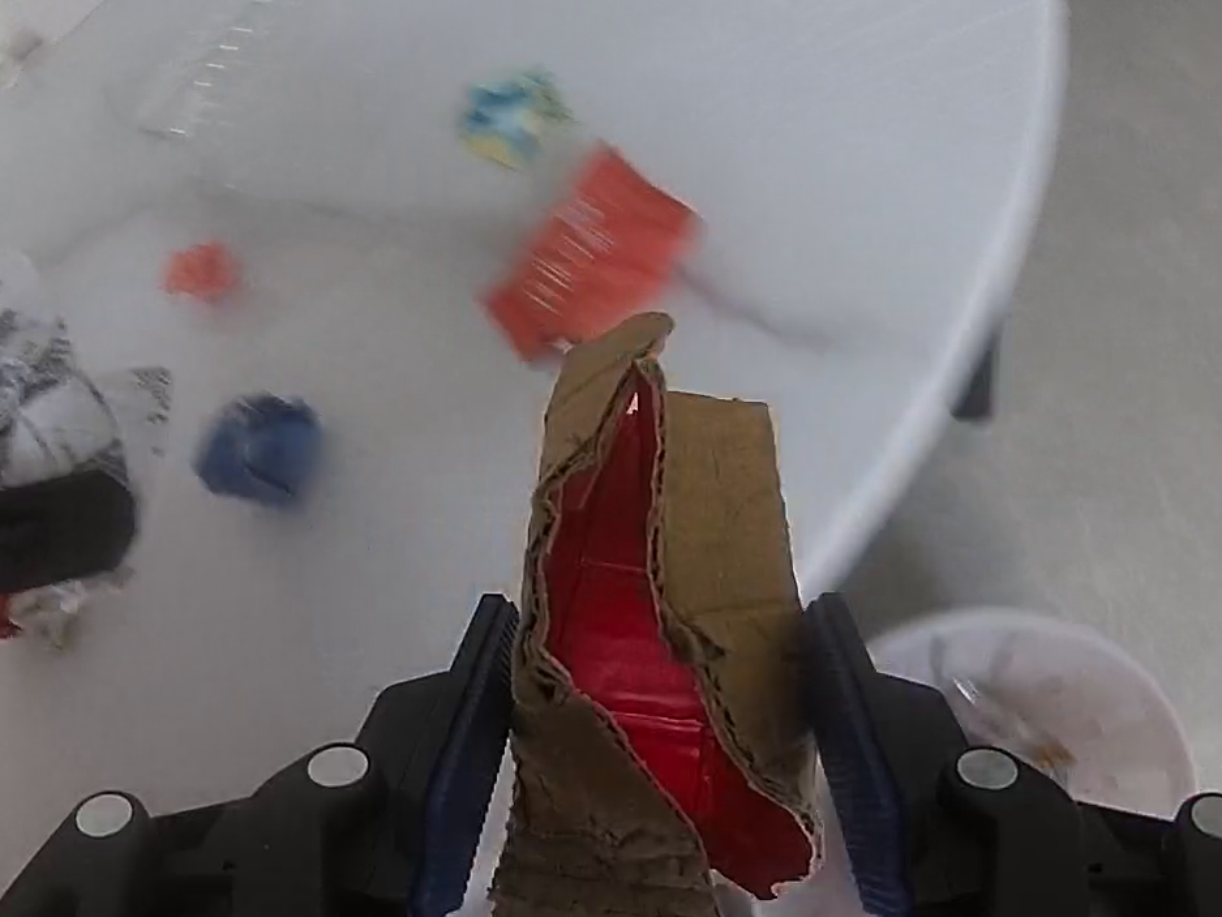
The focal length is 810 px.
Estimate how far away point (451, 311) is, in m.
0.285
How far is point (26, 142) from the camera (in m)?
0.529
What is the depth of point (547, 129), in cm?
30.6
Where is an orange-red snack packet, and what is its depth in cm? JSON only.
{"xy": [609, 243], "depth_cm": 24.6}
